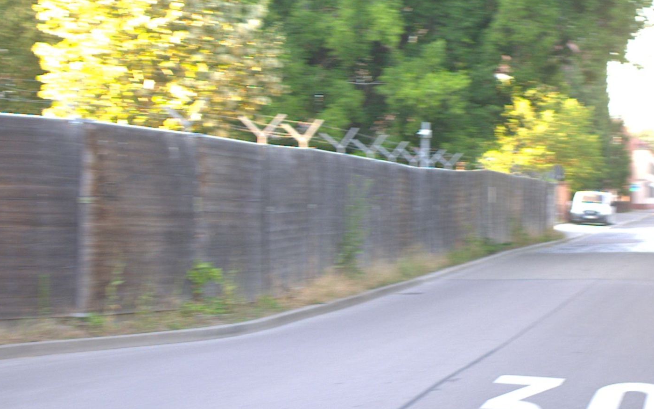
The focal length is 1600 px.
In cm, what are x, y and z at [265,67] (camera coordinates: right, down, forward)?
(-96, -212, 2499)

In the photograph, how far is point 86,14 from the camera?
25791mm

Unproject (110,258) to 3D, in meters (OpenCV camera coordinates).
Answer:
(-2.31, 0.57, 17.10)

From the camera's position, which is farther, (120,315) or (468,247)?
(468,247)

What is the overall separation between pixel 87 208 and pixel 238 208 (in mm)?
3470

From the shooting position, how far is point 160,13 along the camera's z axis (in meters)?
24.4

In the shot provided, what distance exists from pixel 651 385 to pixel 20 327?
6507mm

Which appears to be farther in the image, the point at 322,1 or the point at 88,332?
the point at 322,1

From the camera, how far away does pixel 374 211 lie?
25434mm

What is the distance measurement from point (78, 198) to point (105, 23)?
1071 cm

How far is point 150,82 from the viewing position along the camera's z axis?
2471 centimetres

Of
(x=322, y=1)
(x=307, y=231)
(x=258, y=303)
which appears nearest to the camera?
(x=258, y=303)

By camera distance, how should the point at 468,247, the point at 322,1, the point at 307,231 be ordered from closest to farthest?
the point at 307,231 < the point at 468,247 < the point at 322,1

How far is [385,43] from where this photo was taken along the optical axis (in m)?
42.4

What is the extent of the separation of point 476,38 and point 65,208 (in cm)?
2595

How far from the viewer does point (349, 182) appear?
82.6ft

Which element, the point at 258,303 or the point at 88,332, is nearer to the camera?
the point at 88,332

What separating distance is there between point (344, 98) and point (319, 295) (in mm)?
16707

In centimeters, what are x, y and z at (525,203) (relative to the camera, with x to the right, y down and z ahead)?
(607, -5, 4893)

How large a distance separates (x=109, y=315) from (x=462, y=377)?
16.5 ft

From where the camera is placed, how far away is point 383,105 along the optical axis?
43.5 meters

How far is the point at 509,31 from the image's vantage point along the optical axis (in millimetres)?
40026

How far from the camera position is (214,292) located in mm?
19013
